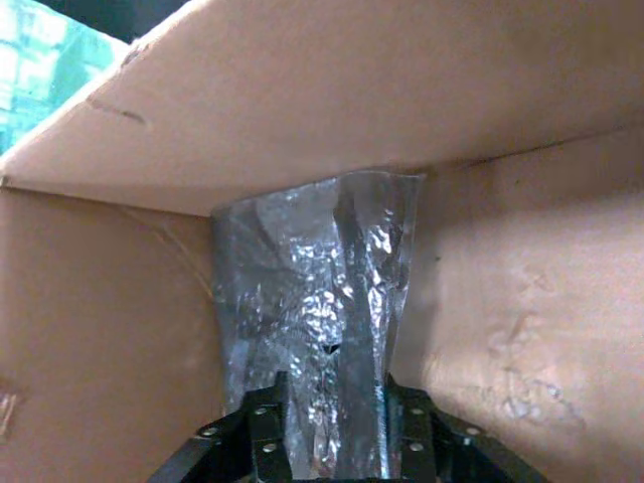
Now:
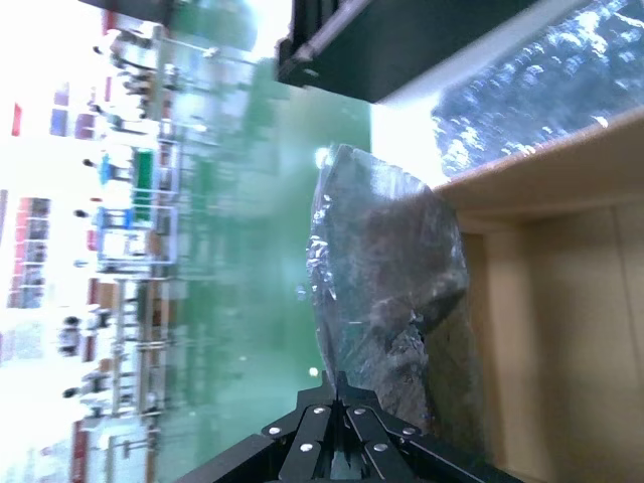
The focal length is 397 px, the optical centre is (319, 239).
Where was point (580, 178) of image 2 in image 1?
[299, 126]
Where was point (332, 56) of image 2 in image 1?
out of view
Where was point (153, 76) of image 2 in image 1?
out of view
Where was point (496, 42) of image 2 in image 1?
out of view
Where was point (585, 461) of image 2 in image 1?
out of view
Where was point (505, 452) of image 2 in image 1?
out of view
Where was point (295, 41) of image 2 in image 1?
out of view
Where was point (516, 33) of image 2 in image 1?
out of view
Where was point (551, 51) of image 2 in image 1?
out of view
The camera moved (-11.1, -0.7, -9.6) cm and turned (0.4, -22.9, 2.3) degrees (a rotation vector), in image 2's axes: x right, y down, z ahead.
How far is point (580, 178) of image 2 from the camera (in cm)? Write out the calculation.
In image 1: (299, 126)
Lens distortion: small
Without the rotation = (299, 126) rotated by (-0.4, 22.9, -2.3) degrees = (459, 120)
Parallax in x = 459 - 580 = -121 px
Pixels from centre = 459 - 319 = 140 px
Depth = (focal length * move right - pixels from centre * move ahead) / parallax = (397 * (-11.1) - 140 * (-9.6)) / (-121) = (-4406.7 - (-1344)) / (-121) = -3062.7 / (-121) = 25.3 cm
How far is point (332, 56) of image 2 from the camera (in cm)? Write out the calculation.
In image 1: out of view, so can't triangulate
Depth by eye ~ 46.4 cm
